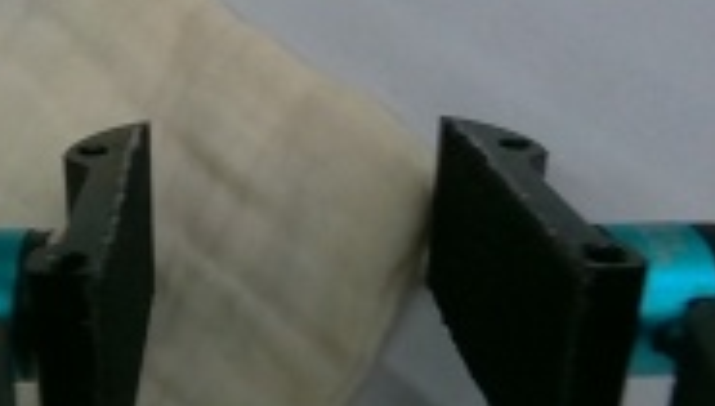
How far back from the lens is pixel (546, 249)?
The depth is 3.0 inches.
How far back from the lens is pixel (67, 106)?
The depth is 4.6 inches.
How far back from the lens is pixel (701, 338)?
The depth is 2.8 inches.
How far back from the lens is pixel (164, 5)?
The depth is 4.8 inches.
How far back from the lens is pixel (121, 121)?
The depth is 4.6 inches.
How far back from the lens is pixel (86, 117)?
The depth is 4.6 inches.
